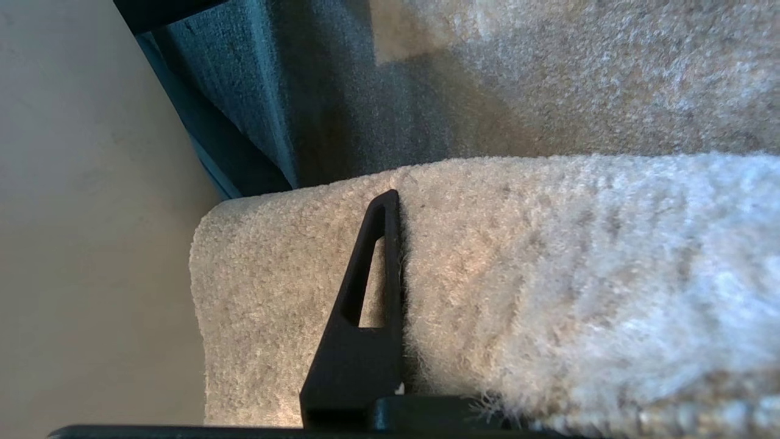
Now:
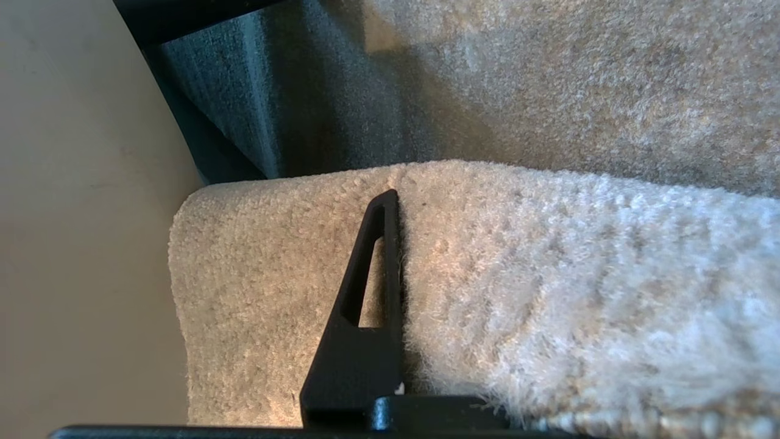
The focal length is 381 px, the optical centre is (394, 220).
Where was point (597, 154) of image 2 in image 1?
[627, 125]
